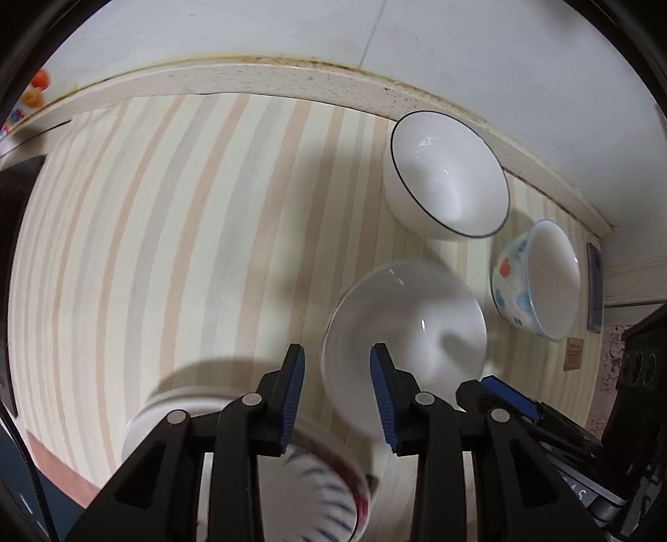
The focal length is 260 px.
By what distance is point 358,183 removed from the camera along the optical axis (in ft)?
0.681

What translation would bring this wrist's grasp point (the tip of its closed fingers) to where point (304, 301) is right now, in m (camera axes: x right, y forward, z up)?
(-0.022, 0.059, 0.020)

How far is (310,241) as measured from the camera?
0.195 m

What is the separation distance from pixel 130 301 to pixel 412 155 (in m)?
0.289

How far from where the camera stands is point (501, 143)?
229mm

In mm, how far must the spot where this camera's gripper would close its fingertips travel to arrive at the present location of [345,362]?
61

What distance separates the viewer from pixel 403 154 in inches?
8.60

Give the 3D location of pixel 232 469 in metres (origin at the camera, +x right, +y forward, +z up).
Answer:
(-0.024, 0.045, -0.044)

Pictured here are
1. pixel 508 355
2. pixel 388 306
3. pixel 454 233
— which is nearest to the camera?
pixel 454 233

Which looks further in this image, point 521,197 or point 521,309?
point 521,197

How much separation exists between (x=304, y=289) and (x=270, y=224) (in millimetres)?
56

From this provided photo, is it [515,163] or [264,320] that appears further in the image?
[515,163]

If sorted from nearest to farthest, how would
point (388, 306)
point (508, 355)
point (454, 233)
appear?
point (454, 233) < point (388, 306) < point (508, 355)

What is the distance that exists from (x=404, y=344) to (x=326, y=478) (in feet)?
0.430

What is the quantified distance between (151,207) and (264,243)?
111mm

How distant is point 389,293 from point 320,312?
0.181ft

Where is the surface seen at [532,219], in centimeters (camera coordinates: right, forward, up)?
(26.1, 25.4, 8.3)

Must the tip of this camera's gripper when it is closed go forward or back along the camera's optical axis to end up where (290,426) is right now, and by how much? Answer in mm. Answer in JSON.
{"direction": "back", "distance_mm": 58}

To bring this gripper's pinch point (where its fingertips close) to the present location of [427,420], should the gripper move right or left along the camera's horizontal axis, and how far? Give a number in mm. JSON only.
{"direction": "right", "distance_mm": 25}

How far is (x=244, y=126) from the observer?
19.2 cm

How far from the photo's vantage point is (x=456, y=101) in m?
0.197

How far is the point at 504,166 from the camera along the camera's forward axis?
0.863ft

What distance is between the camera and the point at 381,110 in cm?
22.2

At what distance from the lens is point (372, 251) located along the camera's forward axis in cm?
20.4

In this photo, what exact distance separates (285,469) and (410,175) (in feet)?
0.932

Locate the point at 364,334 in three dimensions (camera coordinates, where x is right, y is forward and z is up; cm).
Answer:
(2.3, 19.3, -4.1)

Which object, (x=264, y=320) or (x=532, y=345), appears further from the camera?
(x=532, y=345)
